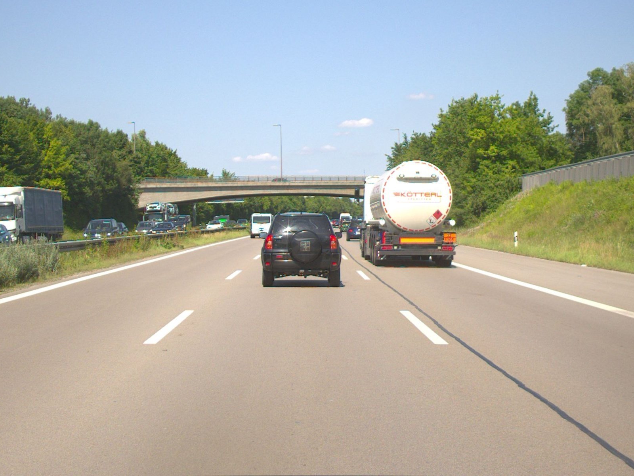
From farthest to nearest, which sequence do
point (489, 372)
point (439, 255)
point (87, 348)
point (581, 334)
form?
point (439, 255)
point (581, 334)
point (87, 348)
point (489, 372)

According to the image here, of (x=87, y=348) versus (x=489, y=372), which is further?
(x=87, y=348)

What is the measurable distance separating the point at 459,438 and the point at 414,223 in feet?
108

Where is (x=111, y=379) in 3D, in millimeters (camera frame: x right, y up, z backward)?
(-1943, -1328, -12837)

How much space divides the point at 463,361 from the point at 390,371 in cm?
122

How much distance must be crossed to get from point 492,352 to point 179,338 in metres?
4.03

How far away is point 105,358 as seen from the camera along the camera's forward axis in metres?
14.7

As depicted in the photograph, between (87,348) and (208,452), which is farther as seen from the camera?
(87,348)

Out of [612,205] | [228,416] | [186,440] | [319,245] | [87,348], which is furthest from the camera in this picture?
[612,205]

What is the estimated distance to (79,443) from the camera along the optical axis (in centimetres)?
910

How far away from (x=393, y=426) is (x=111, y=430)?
205 cm

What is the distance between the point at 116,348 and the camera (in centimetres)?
1592

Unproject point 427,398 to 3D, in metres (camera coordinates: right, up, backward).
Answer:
(0.94, -1.36, -11.61)

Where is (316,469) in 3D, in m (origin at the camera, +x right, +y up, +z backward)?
(0.00, -1.39, -8.22)

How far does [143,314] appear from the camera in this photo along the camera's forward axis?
21408mm

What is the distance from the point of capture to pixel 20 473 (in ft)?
26.5

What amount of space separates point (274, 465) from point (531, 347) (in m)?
8.22

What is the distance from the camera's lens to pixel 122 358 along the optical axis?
14.8 metres

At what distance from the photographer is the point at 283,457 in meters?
8.59

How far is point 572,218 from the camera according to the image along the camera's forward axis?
7903cm

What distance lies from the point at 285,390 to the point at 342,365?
2220 millimetres

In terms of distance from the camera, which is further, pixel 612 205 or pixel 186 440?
pixel 612 205

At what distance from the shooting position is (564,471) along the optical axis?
8325 mm
